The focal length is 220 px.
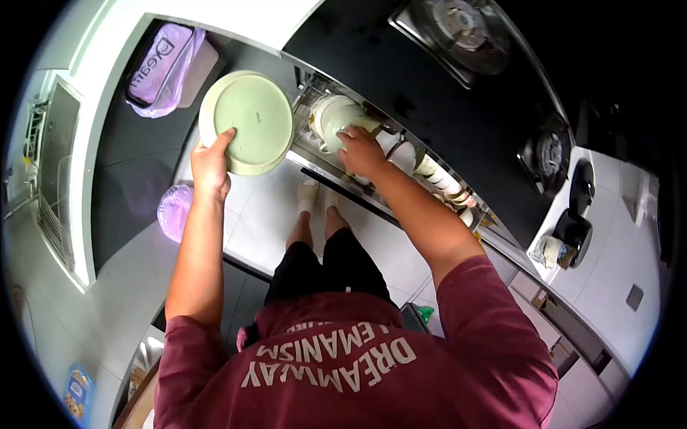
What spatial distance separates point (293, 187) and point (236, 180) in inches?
12.61

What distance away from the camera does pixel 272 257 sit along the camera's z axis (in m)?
1.239

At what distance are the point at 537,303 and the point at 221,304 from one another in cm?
238.5

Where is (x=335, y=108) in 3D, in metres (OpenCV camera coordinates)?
(-0.013, -0.289, 0.560)

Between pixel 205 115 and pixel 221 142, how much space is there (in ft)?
0.192

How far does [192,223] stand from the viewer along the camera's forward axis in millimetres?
266

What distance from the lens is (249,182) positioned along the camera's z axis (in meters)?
1.093

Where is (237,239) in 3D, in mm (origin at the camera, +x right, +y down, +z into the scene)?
(-600, 156, 1187)

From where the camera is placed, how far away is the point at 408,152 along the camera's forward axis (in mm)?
632

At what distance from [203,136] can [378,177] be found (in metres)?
0.316

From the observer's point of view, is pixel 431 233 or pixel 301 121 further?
pixel 301 121

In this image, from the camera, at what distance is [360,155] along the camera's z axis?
17.14 inches

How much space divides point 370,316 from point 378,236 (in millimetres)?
1029

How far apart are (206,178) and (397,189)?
308 mm

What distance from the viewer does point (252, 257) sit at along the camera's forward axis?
1.226m

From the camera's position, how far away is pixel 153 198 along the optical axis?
2.738 feet

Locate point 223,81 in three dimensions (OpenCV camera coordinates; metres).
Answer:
(-0.190, -0.215, 0.275)

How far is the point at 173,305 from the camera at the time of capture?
0.762 feet

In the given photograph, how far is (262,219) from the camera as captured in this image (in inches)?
45.71
